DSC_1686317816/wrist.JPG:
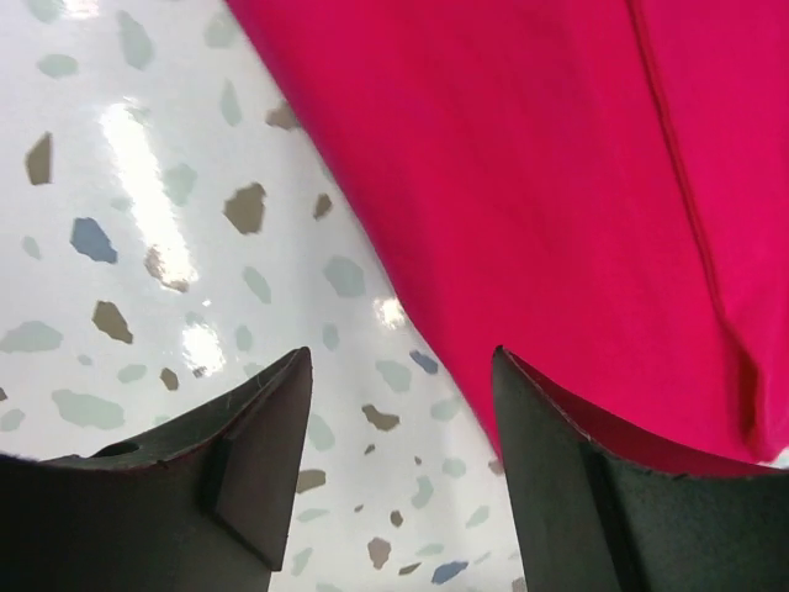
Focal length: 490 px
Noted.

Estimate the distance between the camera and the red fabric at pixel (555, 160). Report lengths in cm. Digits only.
19.9

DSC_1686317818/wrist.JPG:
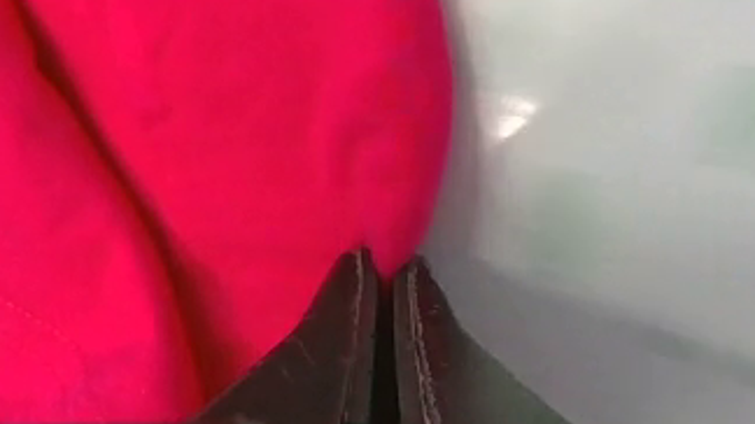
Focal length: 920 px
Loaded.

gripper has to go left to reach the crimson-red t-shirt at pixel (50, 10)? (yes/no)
Yes

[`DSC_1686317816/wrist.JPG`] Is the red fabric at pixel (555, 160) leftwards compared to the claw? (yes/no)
No

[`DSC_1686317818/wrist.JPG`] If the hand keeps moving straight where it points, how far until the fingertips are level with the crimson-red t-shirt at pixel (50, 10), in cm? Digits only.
4.4

